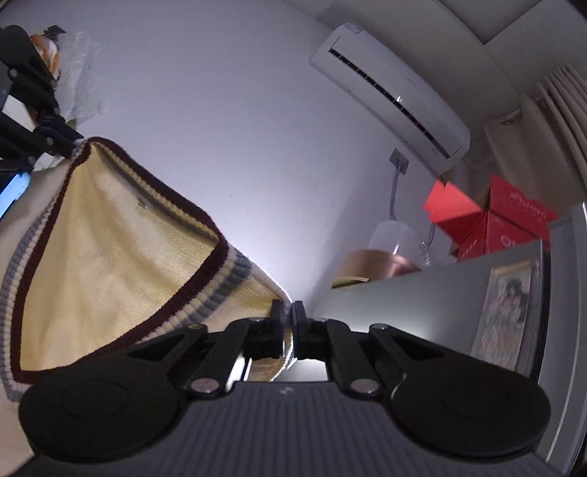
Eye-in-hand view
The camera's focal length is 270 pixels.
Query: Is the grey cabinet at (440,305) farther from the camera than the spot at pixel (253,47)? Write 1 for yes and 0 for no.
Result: 0
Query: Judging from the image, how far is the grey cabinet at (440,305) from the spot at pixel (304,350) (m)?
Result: Somewhere around 0.272 m.
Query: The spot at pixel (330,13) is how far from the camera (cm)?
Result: 105.4 cm from the camera.
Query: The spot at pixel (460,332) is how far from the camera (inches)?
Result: Approximately 9.3 in.
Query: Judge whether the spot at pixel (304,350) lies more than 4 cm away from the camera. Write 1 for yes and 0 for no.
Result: 1
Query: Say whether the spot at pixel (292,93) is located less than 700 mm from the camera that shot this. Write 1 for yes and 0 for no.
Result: 0
